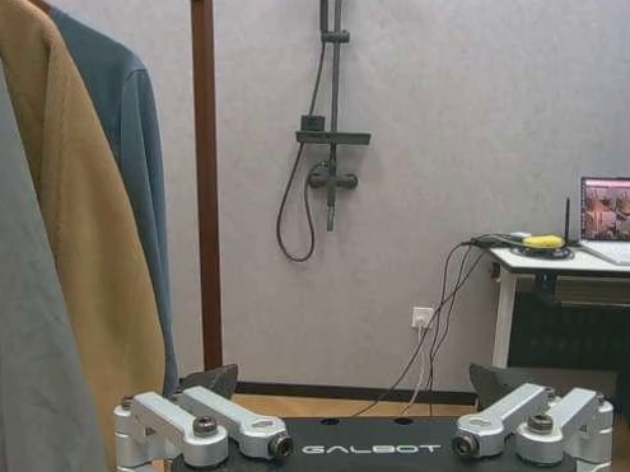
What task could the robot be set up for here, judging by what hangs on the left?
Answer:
Possibly handling hanging clothes
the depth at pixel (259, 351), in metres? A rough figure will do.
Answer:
1.9 m
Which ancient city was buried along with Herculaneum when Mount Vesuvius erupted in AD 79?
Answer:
Pompeii
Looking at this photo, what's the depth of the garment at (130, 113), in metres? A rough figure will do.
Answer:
0.5 m
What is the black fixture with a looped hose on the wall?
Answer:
A shower set
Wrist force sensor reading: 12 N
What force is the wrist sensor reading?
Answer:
The wrist force sensor reads 12 N.
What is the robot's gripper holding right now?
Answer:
Nothing
